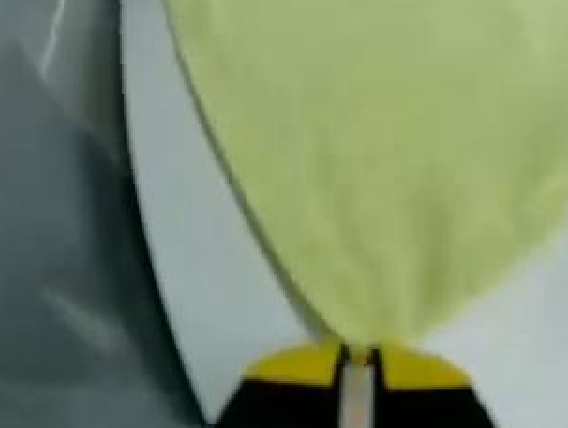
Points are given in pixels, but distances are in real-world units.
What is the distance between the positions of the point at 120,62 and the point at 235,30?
8.6cm

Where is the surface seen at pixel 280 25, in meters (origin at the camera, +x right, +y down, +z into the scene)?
(-0.006, -0.123, 0.238)

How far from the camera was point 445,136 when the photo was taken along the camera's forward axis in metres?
0.180

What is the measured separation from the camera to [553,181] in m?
0.158

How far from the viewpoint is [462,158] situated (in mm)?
172

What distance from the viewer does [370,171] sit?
174 mm

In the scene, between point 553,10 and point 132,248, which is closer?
point 132,248

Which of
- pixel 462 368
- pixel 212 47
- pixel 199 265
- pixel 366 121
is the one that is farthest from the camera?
pixel 212 47

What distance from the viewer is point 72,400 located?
130 millimetres

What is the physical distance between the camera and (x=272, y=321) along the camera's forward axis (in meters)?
0.145

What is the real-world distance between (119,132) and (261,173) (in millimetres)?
95

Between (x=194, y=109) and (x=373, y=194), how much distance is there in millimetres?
107

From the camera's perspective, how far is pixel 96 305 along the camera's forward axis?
0.151 meters

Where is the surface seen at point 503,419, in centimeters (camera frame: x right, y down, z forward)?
(7.6, 8.0, 11.5)

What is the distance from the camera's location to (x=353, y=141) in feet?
0.603

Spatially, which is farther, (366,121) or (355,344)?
(366,121)

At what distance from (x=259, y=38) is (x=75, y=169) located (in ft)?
0.450

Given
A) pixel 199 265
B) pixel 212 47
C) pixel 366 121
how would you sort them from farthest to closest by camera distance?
pixel 212 47 > pixel 366 121 > pixel 199 265

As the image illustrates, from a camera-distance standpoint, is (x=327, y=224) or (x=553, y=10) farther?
(x=553, y=10)

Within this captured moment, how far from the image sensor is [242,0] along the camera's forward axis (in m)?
0.258

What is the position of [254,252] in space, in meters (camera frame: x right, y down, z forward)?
(-0.012, 0.016, 0.160)

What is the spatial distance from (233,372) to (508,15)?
292 millimetres

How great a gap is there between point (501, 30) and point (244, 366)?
0.259 metres
